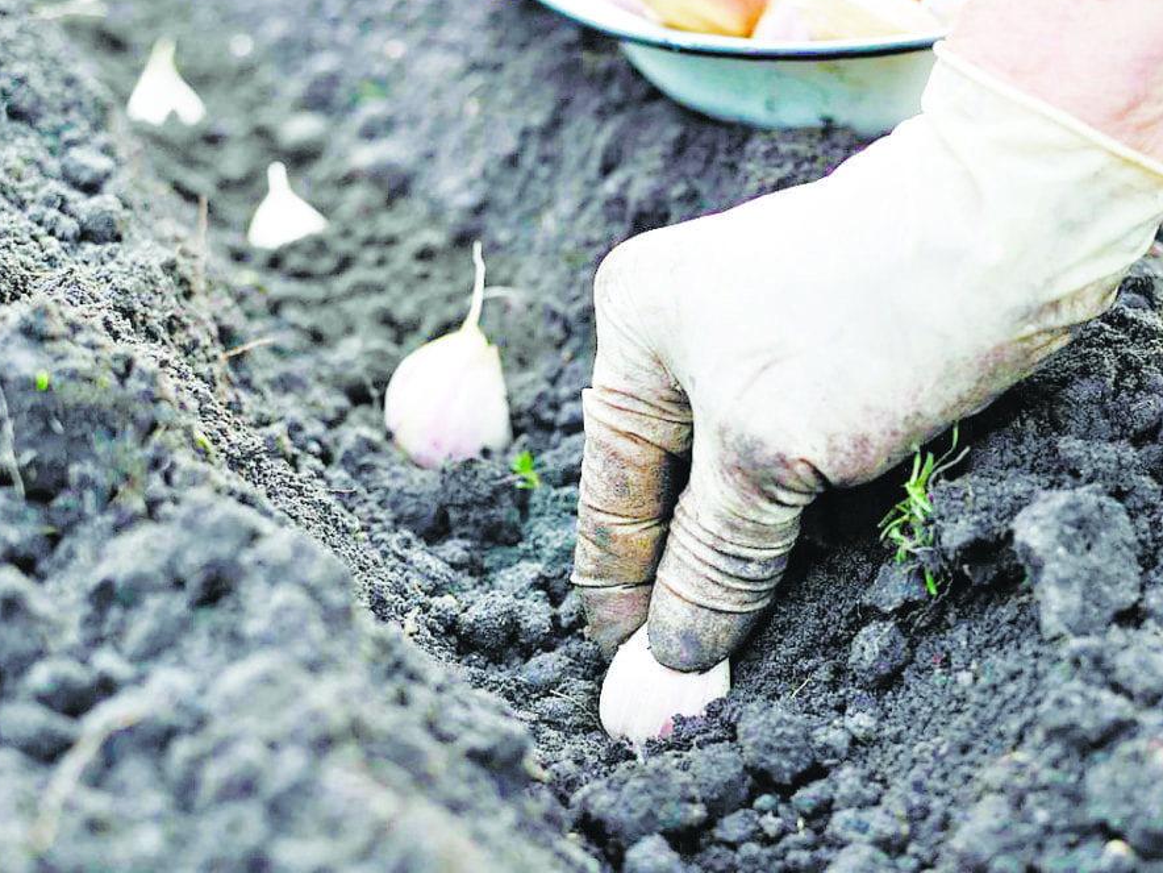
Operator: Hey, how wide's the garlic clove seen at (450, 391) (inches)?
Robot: 1 in
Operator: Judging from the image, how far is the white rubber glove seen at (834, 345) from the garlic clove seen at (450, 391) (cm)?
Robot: 13 cm
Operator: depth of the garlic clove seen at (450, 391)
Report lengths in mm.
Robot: 448 mm
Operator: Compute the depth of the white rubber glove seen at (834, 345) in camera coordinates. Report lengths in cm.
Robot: 34 cm
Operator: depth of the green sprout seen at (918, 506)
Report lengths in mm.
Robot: 360 mm
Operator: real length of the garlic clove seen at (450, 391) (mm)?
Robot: 53 mm
